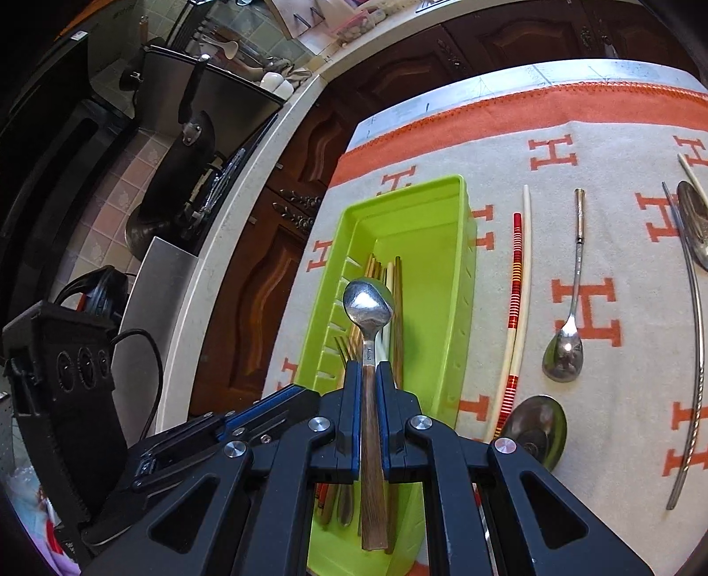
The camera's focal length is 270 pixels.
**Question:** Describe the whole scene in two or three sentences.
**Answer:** A black gripper holds a metal spoon with a wooden handle above a lime-green tray that already has some utensils in it. More spoons and sticks lie to the right on a pale cloth with an orange border and orange H-shaped patterns. Dark wooden cabinets, a counter and cookware are visible in the background.

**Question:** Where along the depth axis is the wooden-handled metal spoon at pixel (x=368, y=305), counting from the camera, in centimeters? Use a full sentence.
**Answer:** The estimated depth of the wooden-handled metal spoon at pixel (x=368, y=305) from the camera is 14.9 centimetres.

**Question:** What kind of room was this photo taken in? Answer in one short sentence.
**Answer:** It was taken in a kitchen.

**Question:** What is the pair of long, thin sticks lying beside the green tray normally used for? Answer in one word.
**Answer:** Eating

